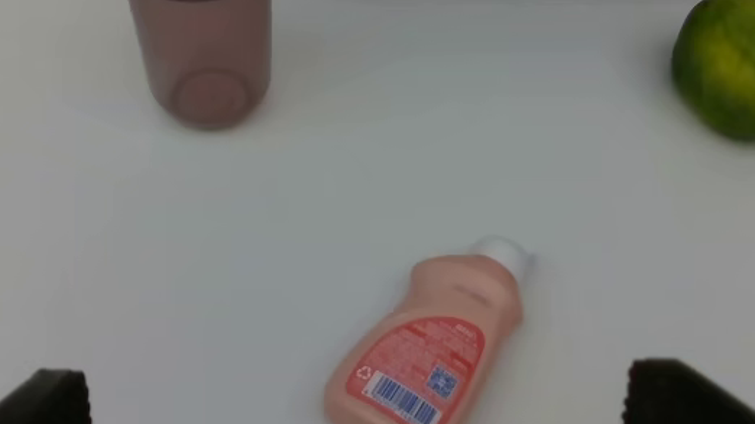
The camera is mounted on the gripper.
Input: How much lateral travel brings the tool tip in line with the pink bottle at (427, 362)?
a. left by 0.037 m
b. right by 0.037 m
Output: b.
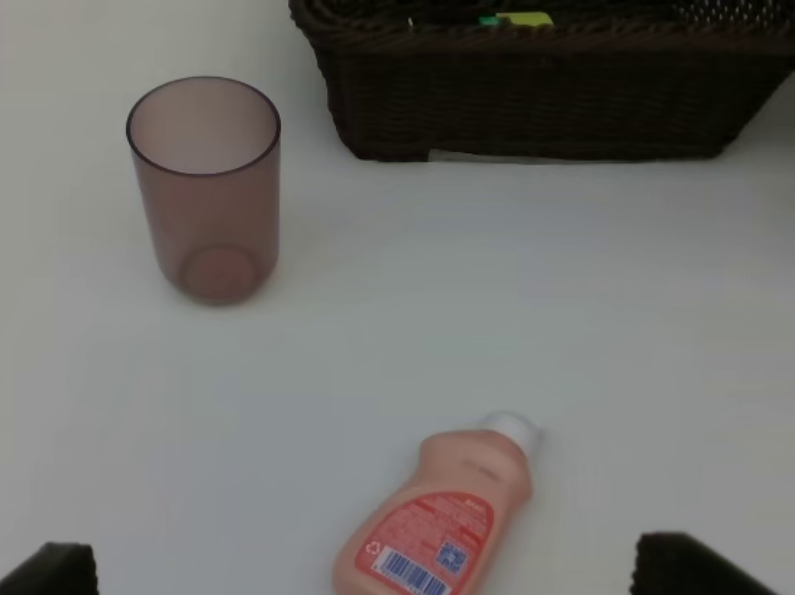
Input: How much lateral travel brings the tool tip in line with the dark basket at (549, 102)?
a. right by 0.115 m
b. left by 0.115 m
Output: a.
